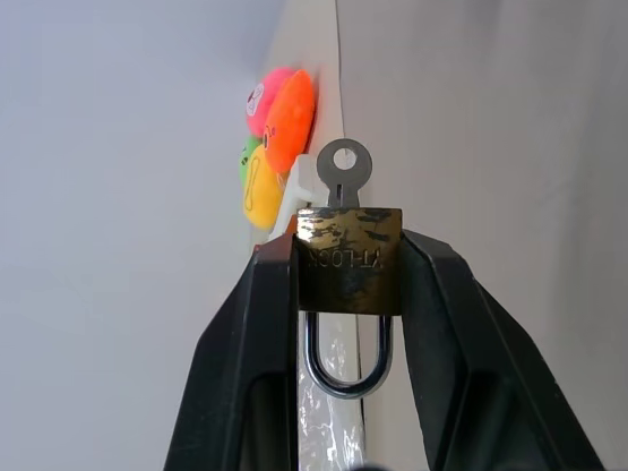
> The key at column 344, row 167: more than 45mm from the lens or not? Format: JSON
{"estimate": true}
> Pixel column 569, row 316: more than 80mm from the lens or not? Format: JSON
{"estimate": true}
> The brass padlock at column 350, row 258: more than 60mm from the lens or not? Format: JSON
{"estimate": true}
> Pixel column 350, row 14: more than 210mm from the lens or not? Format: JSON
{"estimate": true}
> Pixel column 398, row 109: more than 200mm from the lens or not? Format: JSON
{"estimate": true}
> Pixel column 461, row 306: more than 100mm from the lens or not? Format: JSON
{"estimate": false}
